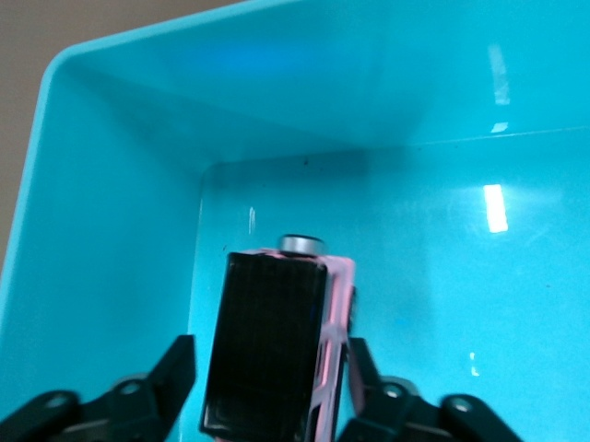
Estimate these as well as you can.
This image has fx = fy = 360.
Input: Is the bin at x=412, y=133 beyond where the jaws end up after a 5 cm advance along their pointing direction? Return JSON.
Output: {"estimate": false}
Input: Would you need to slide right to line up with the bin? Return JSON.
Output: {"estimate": true}
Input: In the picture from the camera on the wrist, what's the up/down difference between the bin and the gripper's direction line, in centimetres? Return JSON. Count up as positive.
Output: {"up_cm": 10.2}
